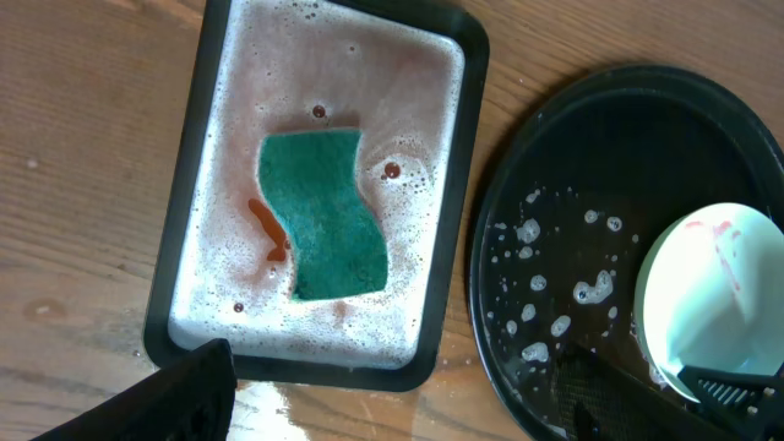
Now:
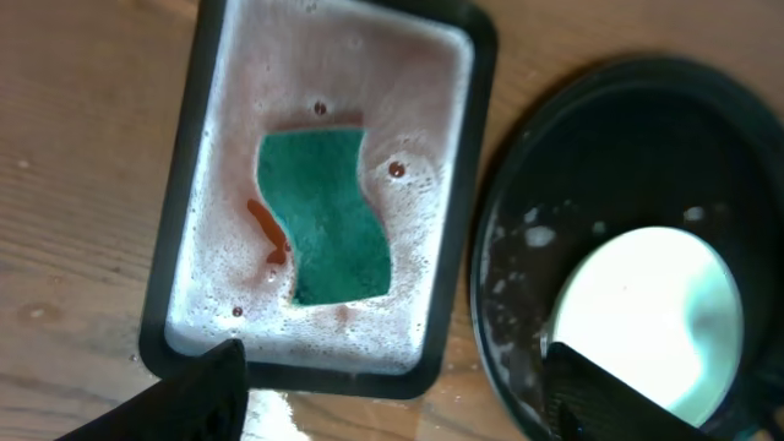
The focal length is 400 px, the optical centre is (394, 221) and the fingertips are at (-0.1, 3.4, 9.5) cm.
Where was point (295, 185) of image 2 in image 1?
[295, 185]
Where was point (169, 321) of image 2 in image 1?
[172, 317]
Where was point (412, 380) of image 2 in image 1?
[407, 374]
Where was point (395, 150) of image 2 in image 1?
[390, 151]
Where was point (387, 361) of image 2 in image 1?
[383, 356]
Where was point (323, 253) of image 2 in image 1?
[321, 250]
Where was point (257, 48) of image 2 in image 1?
[259, 54]
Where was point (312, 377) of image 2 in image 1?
[310, 372]
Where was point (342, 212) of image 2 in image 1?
[340, 211]
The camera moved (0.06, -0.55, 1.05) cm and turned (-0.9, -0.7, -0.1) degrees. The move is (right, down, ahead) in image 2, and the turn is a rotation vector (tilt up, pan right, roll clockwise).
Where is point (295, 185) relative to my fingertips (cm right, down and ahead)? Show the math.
Match in image 1: (295, 185)
Lens distortion: small
Without the rotation = (295, 185) rotated by (0.9, 0.7, 0.1) degrees = (300, 179)
Disparity in y = 179 - 185 = -6 px, too small to triangulate
Estimated depth ≈ 25.6 cm
Right of the camera = (x - centre x) * depth / focal length = (295 - 394) * 25.6 / 400 = -6.3 cm
Down from the camera = (y - centre y) * depth / focal length = (185 - 221) * 25.6 / 400 = -2.3 cm
Offset = (right, down, depth) - fingertips = (-6.3, -2.3, 25.6) - (-0.1, 3.4, 9.5) = (-6.2, -5.7, 16.1) cm
If I closed now, would that point be between the fingertips? no
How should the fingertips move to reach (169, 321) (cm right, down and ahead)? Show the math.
Match in image 1: (172, 317)
Lens distortion: small
Without the rotation = (172, 317) rotated by (0.9, 0.7, 0.1) degrees = (179, 309)
Disparity in y = 309 - 321 = -12 px
Pixels from centre = 309 - 221 = 88 px
Depth = (focal length * move down - pixels from centre * move ahead) / disparity = (400 * (-0.55) - 88 * 1.05) / (-12) = (-220 - 92.4) / (-12) = -312.4 / (-12) = 26.0 cm
Right of the camera ≈ -14.8 cm
Down from the camera ≈ 6.6 cm
Offset = (right, down, depth) - fingertips = (-14.8, 6.6, 26.0) - (-0.1, 3.4, 9.5) = (-14.7, 3.2, 16.5) cm
If I closed now, would that point be between the fingertips? no
